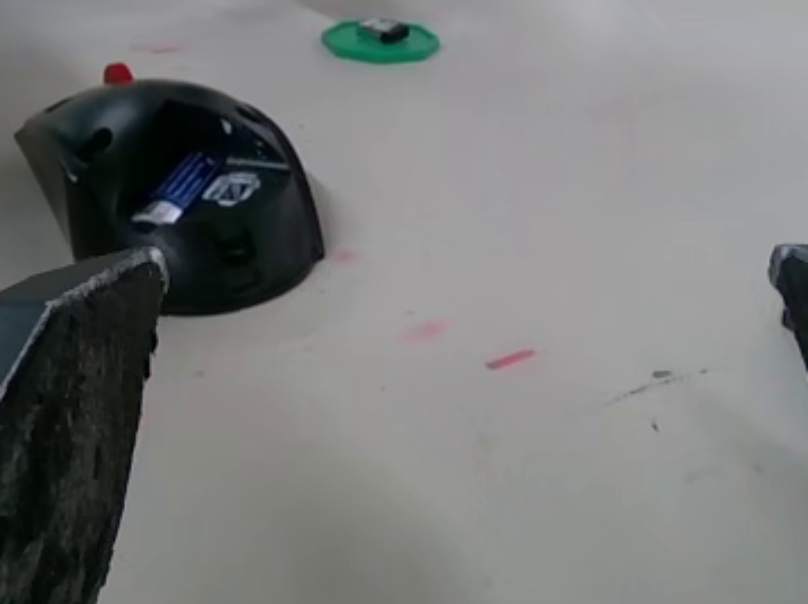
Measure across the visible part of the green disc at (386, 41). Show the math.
Physical size ≈ 4.6 cm
Edge pixels: (324, 41), (437, 41)
Size in pixels = 437 - 324 = 113 px
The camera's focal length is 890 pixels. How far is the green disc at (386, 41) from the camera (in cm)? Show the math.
Depth = focal length · physical size / size in pixels = 890 · 4.6 / 113 = 36.2 cm
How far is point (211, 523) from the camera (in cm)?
14.2
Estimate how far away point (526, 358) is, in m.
0.187
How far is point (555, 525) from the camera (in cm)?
14.6
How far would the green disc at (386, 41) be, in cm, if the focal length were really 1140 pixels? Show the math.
Depth = focal length · physical size / size in pixels = 1140 · 4.6 / 113 = 46.4 cm
